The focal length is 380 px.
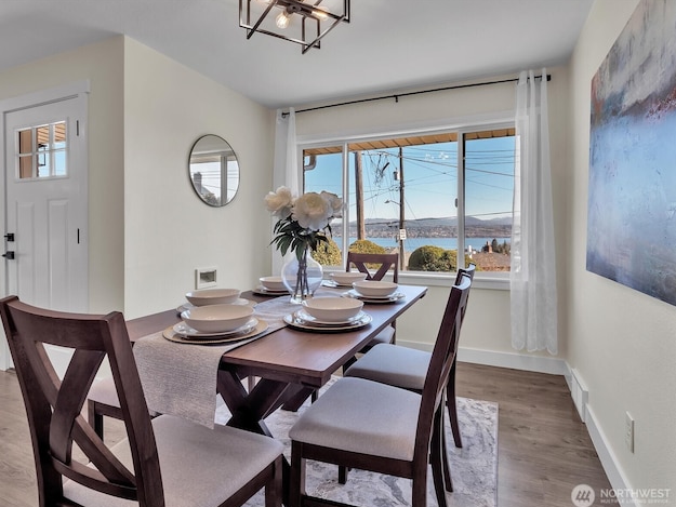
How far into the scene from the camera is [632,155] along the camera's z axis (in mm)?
1434

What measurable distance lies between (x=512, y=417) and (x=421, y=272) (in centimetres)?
150

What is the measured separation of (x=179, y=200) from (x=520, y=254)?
106 inches

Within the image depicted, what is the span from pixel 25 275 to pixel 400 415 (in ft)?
10.5

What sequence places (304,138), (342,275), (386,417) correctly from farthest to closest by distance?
(304,138)
(342,275)
(386,417)

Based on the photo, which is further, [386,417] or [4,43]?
[4,43]

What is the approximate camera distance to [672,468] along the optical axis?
1145mm

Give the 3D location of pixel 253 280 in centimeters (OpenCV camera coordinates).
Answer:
(-86, 28, 388)

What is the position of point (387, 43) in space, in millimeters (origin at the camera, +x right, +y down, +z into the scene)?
(344, -1448, 2616)

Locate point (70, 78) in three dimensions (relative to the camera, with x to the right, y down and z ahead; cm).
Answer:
(-192, -126, 273)

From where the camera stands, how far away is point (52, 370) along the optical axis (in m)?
0.85

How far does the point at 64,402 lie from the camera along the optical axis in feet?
2.65

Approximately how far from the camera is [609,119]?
1.72 meters

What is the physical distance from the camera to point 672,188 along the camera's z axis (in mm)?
1118

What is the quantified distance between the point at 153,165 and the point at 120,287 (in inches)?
34.8

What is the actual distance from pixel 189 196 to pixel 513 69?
2.77 m

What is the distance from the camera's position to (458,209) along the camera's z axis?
133 inches

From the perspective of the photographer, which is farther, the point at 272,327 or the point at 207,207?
the point at 207,207

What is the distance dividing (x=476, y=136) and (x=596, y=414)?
2.29 m

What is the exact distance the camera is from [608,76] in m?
1.74

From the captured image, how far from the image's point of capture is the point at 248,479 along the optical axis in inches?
39.1

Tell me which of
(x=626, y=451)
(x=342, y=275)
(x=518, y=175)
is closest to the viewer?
(x=626, y=451)

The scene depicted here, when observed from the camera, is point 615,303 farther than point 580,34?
No
